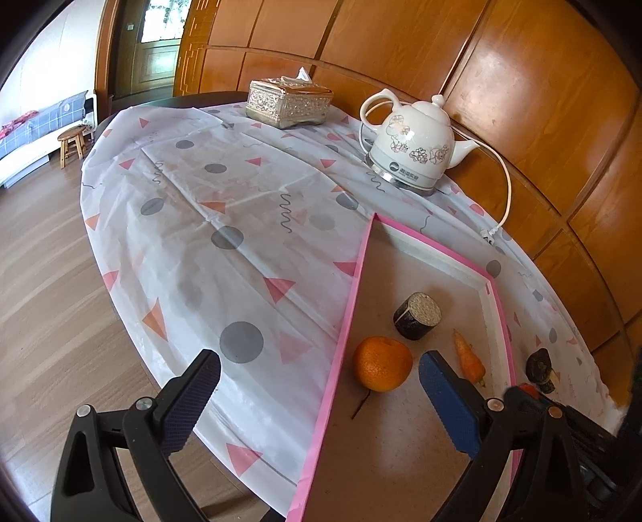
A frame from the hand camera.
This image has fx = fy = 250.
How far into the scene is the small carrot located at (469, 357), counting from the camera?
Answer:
~7.6 inches
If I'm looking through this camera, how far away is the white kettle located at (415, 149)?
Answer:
~14.0 inches
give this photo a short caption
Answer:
gripper over a covered table
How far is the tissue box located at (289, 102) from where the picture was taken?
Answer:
~15.7 inches
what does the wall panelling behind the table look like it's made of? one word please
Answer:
wood
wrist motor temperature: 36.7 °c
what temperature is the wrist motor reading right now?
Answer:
the wrist motor is reading 36.7 °c.
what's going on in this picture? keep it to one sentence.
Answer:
a robot gripper is reaching over a table with a patterned cloth, where a shallow tray holds a few food-like items near a kettle and a tissue box.
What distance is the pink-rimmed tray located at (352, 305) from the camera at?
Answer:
~6.7 inches
